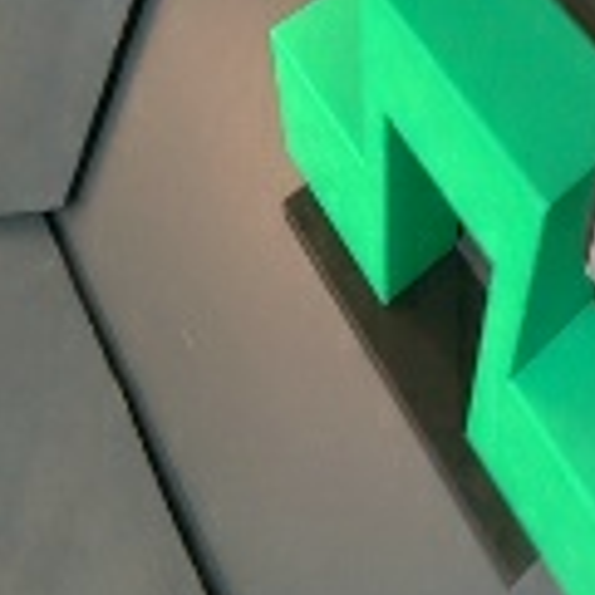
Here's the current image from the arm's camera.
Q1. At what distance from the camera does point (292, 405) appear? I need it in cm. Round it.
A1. about 32 cm

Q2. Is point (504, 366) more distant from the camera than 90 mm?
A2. yes

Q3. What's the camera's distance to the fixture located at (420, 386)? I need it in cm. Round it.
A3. about 23 cm

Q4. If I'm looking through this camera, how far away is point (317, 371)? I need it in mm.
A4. about 311 mm

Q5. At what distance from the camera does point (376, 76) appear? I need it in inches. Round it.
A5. about 7 in

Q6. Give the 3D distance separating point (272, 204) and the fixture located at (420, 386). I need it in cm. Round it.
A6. about 11 cm

